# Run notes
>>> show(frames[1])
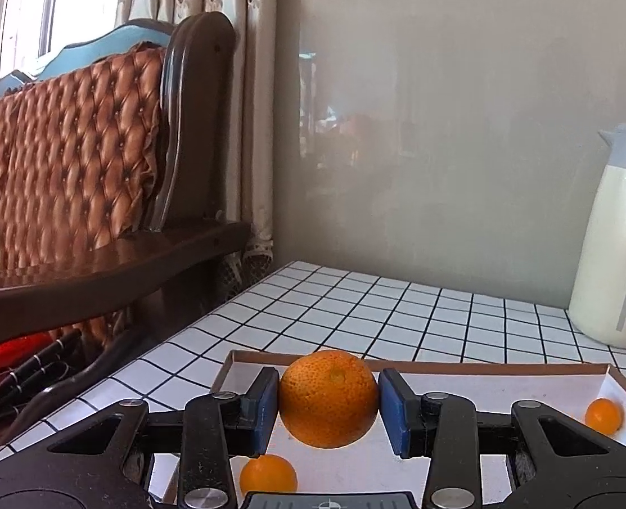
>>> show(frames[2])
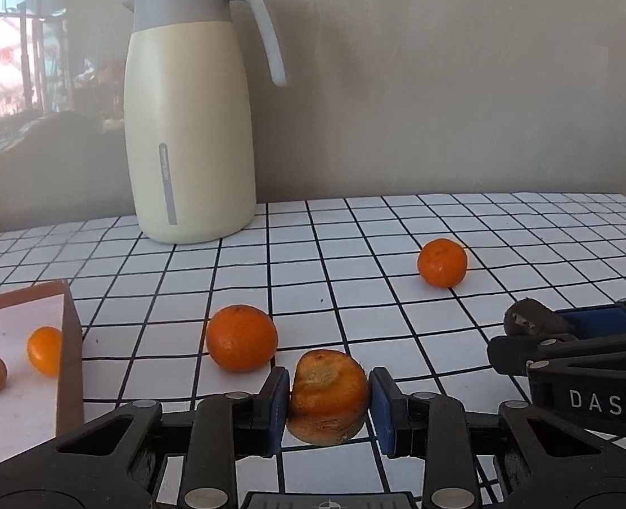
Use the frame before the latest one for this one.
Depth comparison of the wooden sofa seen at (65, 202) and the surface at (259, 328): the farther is the wooden sofa seen at (65, 202).
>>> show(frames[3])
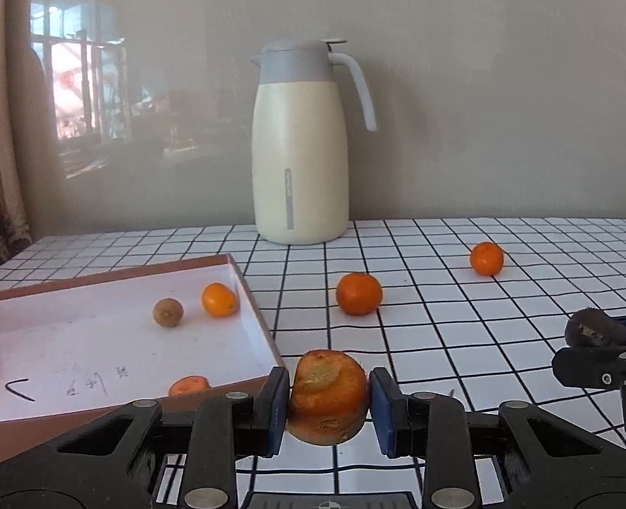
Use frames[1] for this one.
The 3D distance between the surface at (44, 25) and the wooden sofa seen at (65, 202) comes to 933 mm.
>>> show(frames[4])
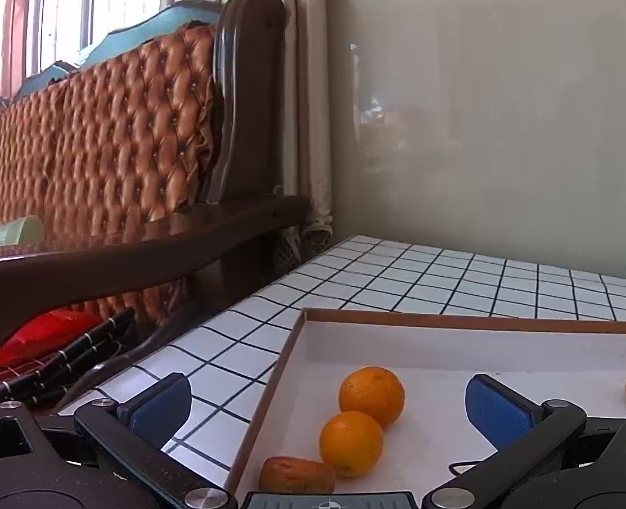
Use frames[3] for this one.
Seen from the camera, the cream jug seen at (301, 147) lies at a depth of 521 mm.
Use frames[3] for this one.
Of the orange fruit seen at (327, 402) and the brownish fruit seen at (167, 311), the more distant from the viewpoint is the brownish fruit.
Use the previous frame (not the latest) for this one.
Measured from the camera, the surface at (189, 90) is 629 mm away.
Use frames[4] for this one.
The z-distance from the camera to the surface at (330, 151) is 692 mm.
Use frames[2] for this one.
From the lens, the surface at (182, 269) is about 367 mm away.
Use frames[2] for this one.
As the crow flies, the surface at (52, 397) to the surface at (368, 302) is 231 mm.
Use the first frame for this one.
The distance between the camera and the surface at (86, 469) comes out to 62 mm.
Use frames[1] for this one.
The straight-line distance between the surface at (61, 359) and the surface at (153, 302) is 175 mm.
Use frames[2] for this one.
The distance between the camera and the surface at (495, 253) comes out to 377 mm.
